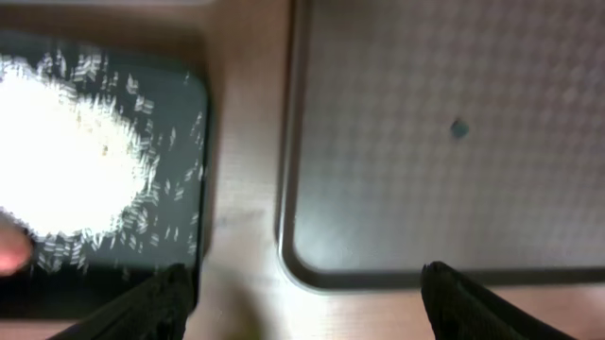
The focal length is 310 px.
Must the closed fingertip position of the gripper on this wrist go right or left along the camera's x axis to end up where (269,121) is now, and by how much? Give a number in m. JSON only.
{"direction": "left", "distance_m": 0.025}

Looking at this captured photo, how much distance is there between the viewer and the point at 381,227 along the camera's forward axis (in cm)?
27.1

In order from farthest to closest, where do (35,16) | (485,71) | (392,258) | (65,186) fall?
(392,258) > (485,71) > (65,186) > (35,16)

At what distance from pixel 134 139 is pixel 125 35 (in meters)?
0.069

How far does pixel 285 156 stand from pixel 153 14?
0.130 m

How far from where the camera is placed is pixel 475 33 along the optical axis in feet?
0.754

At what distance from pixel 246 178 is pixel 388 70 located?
0.445ft

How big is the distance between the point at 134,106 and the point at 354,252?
0.693 ft

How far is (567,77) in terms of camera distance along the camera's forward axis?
0.828ft

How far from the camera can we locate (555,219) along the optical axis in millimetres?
296

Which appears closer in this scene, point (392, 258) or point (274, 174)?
point (274, 174)

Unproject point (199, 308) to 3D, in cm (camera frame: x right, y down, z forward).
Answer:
(-9.4, 12.4, 27.4)

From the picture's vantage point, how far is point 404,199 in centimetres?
26.6

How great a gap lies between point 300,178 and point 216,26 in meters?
0.124

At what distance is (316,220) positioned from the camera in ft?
0.853

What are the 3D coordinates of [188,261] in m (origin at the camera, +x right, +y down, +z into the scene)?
(-0.097, 0.075, 0.254)

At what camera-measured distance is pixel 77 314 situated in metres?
0.223

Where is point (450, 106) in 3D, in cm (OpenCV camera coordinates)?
(11.7, -5.2, 24.5)

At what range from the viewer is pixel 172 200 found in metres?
0.235

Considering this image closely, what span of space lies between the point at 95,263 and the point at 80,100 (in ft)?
0.421

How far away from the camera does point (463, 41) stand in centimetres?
23.0

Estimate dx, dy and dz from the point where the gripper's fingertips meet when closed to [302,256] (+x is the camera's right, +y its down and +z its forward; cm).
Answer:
(-0.2, 4.2, 17.4)

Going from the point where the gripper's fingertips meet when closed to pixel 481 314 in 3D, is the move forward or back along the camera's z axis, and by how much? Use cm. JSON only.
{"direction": "back", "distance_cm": 2.9}

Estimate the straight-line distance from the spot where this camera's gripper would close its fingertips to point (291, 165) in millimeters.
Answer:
151

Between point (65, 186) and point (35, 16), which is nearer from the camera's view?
point (35, 16)

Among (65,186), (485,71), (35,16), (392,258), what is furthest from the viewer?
(392,258)

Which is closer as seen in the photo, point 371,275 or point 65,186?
point 65,186
